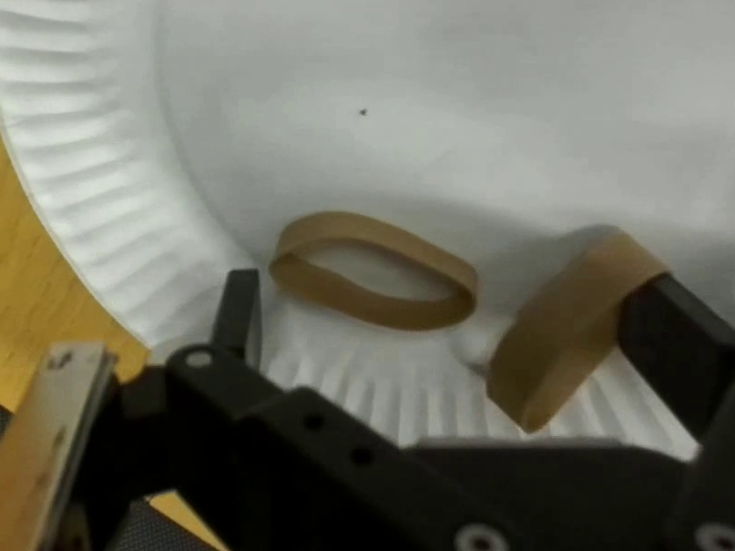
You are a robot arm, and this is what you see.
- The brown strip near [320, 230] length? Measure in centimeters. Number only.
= 5.6
